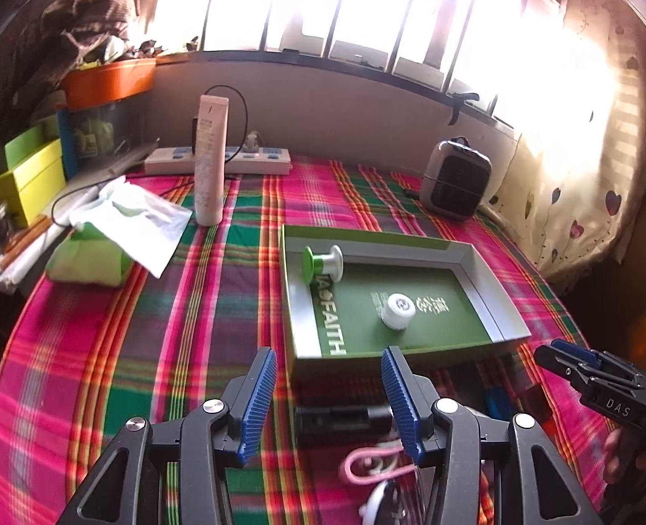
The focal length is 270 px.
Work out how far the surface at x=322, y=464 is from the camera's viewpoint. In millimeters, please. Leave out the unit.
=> 137
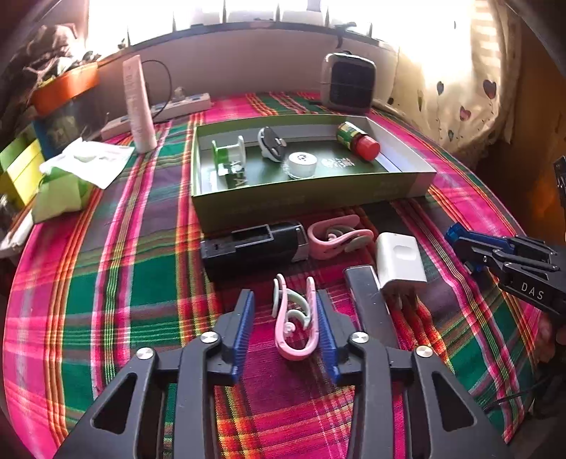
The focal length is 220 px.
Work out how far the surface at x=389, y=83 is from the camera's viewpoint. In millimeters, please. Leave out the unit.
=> 478
